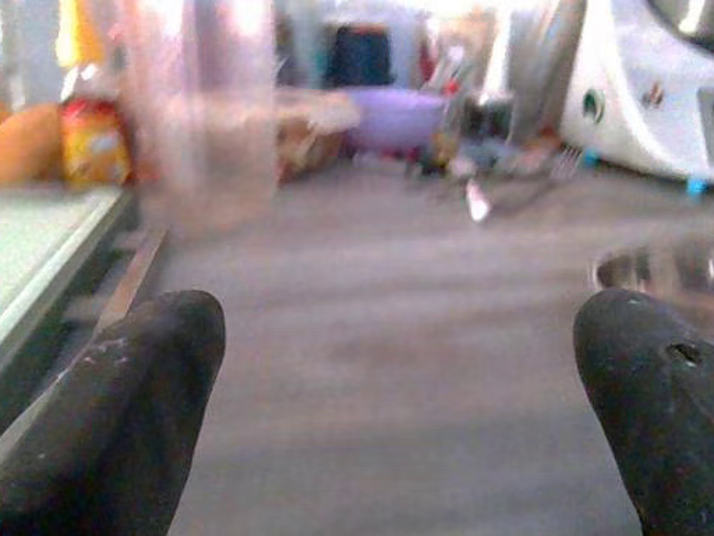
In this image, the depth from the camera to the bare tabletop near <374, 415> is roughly 9.0 in.
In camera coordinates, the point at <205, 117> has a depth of 14.6 in.
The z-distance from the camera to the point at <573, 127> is 27.1 in.
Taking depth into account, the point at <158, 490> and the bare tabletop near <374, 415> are 6.3 in apart.
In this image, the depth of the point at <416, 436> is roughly 8.5 in.
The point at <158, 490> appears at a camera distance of 2.9 in.
